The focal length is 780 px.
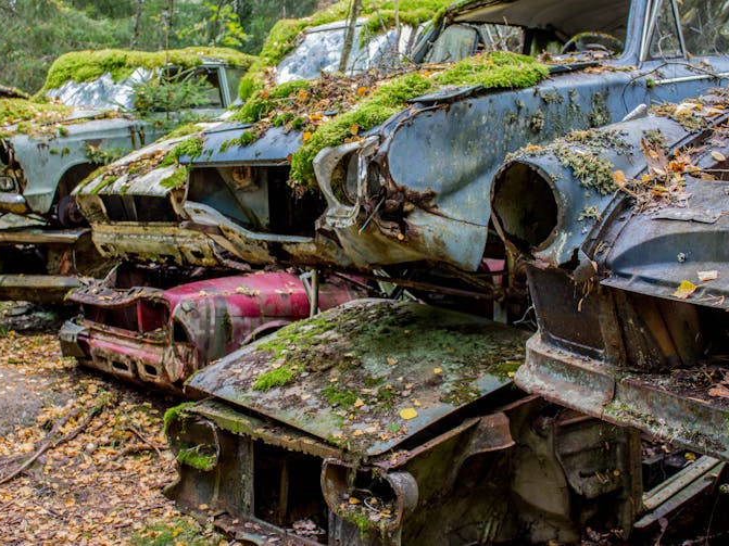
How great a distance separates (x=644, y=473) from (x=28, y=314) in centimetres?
697

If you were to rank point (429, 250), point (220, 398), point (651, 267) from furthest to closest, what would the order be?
point (220, 398) → point (429, 250) → point (651, 267)

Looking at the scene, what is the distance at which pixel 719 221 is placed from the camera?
7.58 ft

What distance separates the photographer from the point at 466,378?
11.7ft

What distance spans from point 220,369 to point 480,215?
1.64 metres

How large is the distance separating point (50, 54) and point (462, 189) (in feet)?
51.4

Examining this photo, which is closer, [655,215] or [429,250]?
[655,215]

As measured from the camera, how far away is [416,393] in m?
3.46

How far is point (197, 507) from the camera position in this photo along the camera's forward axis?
3936mm

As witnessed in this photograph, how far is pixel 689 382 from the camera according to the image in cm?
244

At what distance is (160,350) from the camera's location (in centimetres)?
540

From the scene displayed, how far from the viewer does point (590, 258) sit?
8.07 feet

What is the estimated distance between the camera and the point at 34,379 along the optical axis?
646 cm

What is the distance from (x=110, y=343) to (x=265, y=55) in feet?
11.7

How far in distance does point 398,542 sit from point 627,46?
2.95m

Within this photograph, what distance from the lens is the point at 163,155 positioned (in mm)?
6654

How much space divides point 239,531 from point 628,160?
241cm

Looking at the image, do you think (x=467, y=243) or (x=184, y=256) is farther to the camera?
(x=184, y=256)

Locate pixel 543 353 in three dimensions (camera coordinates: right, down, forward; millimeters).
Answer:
(653, 293, 2847)

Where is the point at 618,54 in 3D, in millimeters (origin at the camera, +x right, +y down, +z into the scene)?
(1408, -1210, 4327)

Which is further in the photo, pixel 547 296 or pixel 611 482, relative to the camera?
pixel 611 482

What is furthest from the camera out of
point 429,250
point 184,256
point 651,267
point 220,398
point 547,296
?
point 184,256

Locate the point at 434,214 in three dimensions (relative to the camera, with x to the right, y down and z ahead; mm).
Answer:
(294, -248, 3303)
